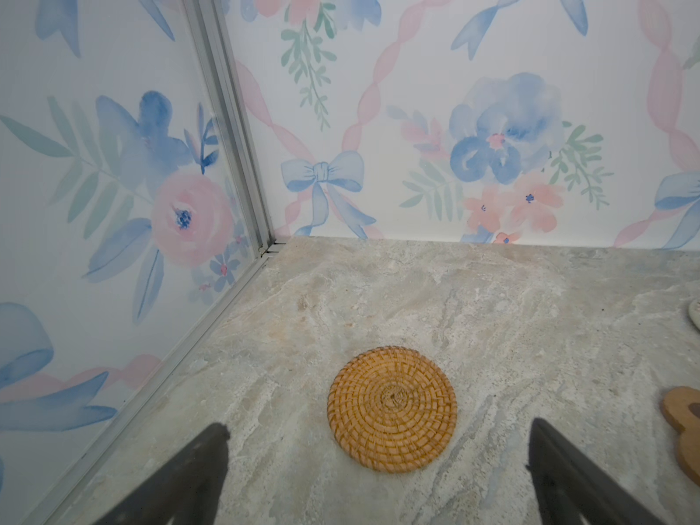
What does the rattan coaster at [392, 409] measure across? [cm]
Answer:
10.2 centimetres
